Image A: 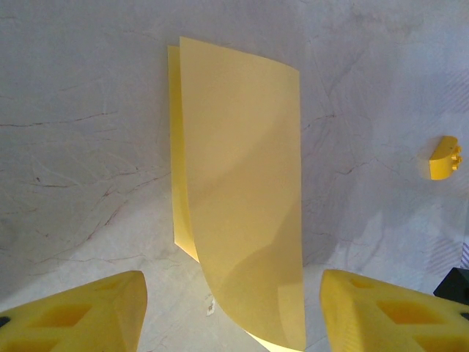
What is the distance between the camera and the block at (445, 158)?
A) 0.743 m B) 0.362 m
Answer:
B)
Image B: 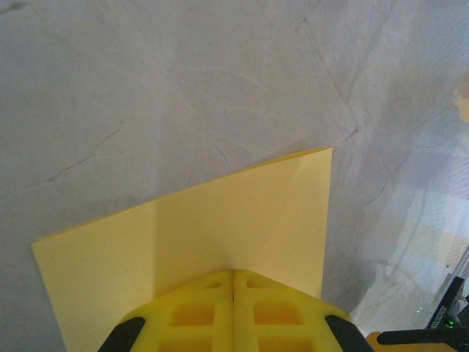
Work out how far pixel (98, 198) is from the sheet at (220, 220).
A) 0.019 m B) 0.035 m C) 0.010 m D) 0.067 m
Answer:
B)
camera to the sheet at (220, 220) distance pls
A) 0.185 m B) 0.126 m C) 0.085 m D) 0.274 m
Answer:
C)
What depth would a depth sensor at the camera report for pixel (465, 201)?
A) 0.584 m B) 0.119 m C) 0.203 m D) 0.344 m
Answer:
D)
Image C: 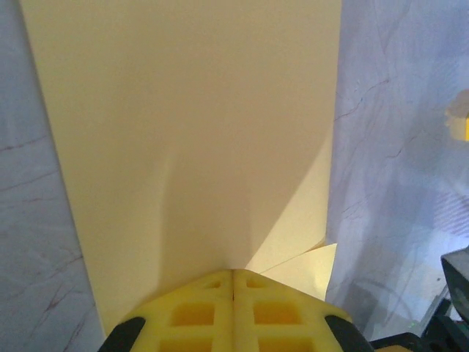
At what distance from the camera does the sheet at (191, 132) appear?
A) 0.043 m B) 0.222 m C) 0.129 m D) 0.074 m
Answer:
D)
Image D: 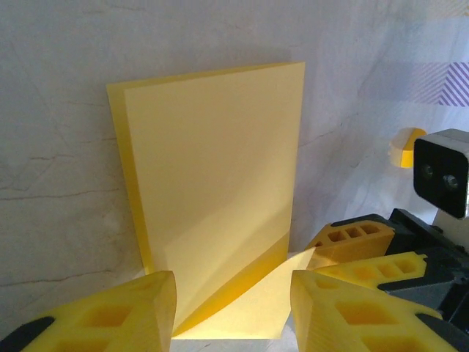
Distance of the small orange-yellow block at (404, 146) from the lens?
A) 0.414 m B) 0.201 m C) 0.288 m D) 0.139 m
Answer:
A)
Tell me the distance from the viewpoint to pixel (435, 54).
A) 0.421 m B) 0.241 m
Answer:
A)
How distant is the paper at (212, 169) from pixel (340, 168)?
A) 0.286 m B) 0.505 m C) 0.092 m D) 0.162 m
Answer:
D)
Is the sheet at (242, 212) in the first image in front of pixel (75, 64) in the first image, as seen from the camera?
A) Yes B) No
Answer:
B)
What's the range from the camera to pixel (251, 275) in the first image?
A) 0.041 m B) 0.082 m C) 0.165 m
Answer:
C)
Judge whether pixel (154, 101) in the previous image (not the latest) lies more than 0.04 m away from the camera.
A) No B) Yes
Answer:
B)
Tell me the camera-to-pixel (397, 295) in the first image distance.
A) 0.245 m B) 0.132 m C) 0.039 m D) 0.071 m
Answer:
D)
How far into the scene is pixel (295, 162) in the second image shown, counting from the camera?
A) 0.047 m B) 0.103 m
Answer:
B)
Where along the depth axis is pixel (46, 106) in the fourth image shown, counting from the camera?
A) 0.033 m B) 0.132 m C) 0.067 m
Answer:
C)
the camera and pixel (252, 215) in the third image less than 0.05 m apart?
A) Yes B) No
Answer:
B)
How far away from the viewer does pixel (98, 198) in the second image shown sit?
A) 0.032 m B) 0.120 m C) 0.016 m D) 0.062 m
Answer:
D)
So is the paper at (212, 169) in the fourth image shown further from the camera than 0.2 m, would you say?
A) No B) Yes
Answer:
A)
